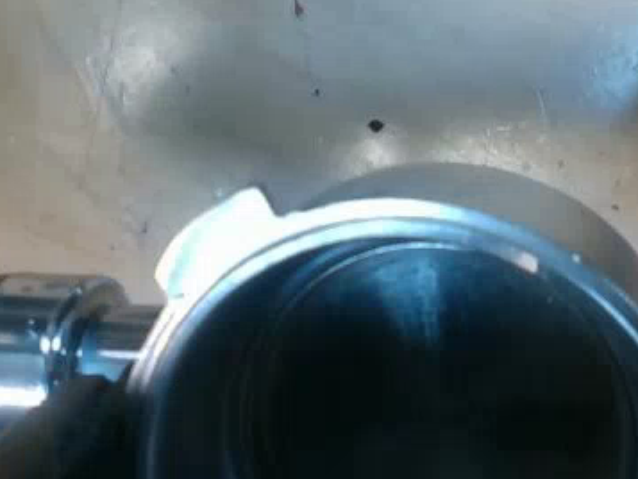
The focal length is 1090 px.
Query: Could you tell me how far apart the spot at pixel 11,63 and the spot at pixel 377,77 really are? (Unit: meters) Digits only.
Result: 0.120
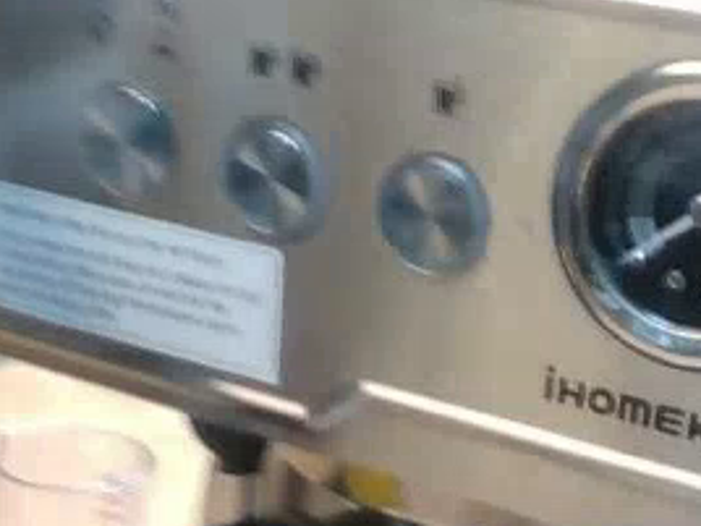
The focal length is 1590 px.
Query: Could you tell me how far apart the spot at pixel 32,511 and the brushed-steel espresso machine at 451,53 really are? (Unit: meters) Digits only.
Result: 0.313
